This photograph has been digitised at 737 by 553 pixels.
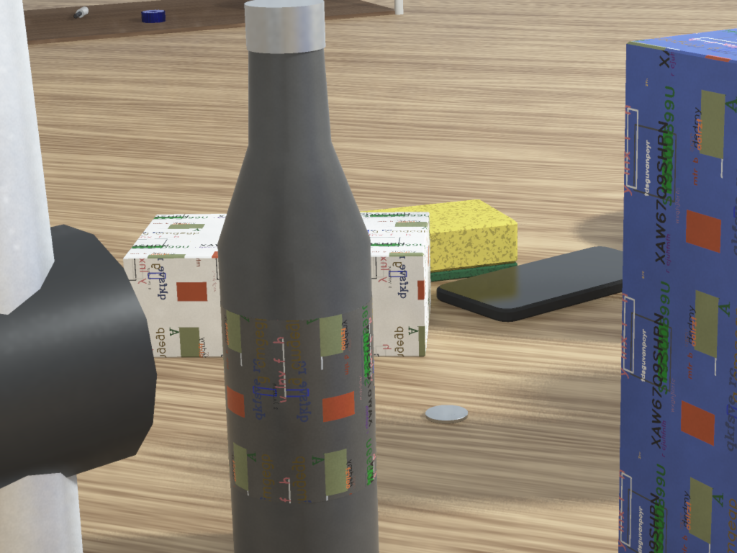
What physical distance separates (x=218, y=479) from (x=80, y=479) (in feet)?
0.214

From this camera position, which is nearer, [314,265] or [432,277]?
[314,265]

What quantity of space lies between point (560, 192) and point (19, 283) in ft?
2.879

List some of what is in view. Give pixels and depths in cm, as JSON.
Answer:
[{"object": "bottle", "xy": [296, 309], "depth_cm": 63.6}]

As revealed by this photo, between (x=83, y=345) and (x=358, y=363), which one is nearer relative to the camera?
(x=83, y=345)

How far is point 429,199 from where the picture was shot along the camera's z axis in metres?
1.300

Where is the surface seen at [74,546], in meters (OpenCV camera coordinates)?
(-0.088, 0.081, 0.506)

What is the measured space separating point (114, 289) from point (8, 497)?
67mm

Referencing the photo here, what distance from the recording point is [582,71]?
72.86 inches

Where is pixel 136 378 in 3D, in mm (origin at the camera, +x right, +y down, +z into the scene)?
(-68, 30, 490)

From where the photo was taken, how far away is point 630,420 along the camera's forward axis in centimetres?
59.8

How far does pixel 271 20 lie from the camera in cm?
62.1

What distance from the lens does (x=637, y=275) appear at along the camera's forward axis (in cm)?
58.1

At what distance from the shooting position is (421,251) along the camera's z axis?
36.77 inches

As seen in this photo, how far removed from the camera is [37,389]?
46.9cm

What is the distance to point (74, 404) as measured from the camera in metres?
0.478

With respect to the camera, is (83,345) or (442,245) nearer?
(83,345)

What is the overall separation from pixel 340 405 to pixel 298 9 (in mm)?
152
